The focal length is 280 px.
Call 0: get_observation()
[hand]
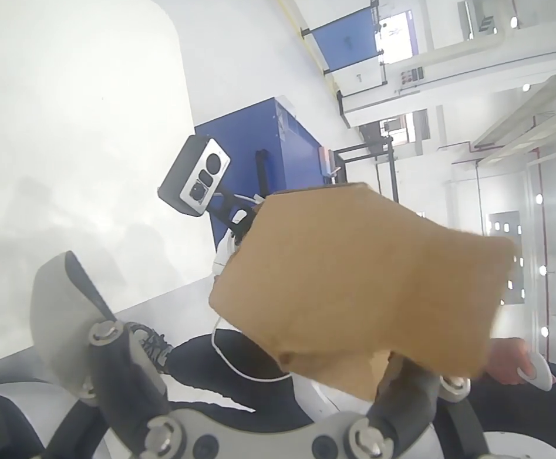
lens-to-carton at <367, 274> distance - 0.10 m
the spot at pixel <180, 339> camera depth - 1.41 m
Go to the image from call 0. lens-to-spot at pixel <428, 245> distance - 0.10 m
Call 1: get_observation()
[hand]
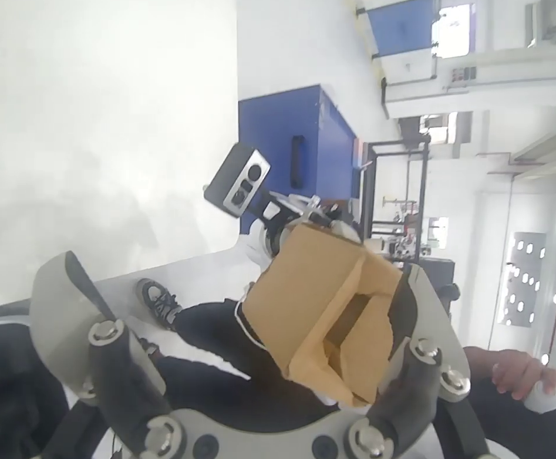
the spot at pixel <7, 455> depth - 0.53 m
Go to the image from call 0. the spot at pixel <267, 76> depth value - 3.04 m
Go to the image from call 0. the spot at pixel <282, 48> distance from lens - 3.57 m
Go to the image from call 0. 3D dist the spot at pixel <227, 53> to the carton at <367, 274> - 2.71 m
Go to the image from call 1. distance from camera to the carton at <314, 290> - 0.16 m
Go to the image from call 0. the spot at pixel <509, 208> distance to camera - 6.25 m
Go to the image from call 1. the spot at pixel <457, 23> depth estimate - 5.10 m
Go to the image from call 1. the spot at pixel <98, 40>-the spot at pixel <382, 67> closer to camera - the spot at pixel <98, 40>
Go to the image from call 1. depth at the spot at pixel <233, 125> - 0.68 m
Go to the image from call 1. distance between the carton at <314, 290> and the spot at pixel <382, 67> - 6.18 m
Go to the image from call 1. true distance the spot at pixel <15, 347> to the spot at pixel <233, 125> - 0.74 m
